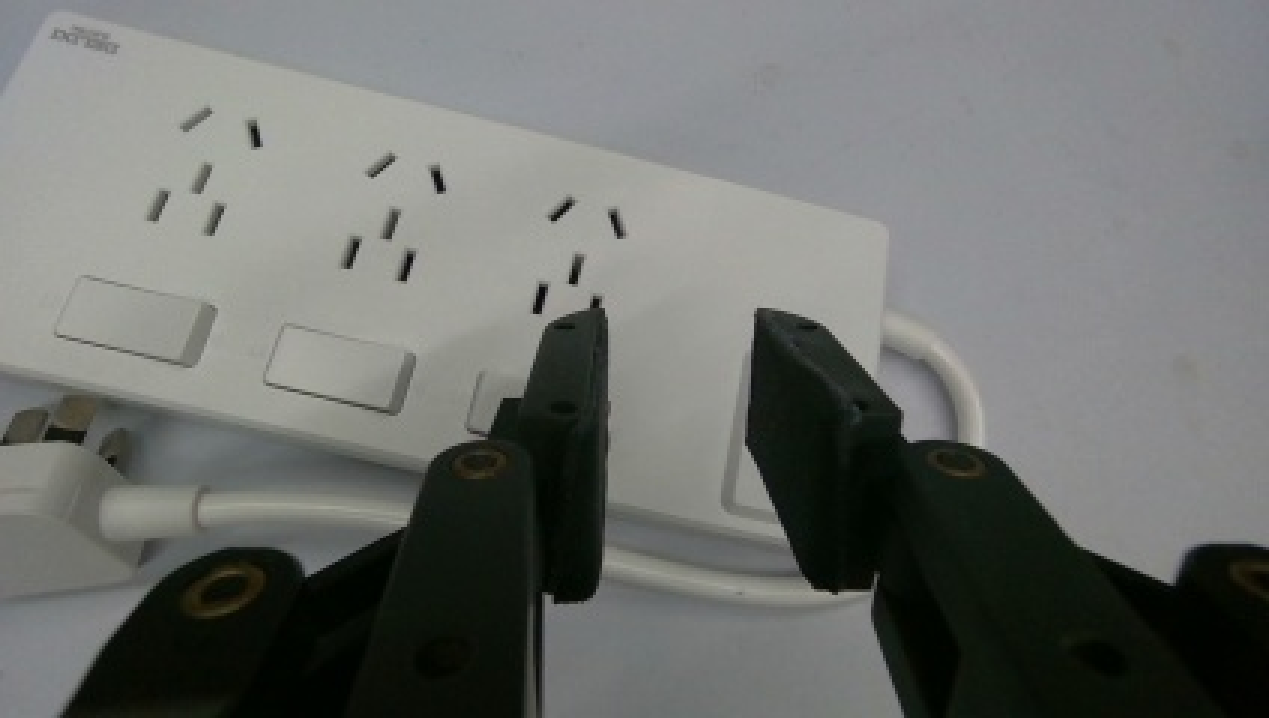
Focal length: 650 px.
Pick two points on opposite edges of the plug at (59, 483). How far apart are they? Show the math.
Physical size ≈ 3.7 cm
Edge pixels: (52, 416), (72, 588)
Size in pixels = √((72 − 52)² + (588 − 416)²) = 173 px
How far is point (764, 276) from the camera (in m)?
0.158
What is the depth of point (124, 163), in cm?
14.7
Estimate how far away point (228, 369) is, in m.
0.138
